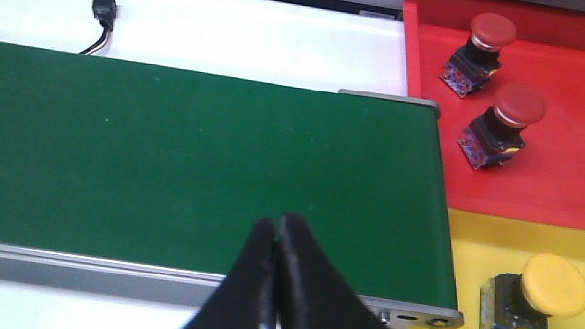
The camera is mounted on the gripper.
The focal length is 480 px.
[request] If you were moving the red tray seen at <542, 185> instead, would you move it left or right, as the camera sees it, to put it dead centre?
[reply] left
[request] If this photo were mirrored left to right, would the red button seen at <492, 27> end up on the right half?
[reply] no
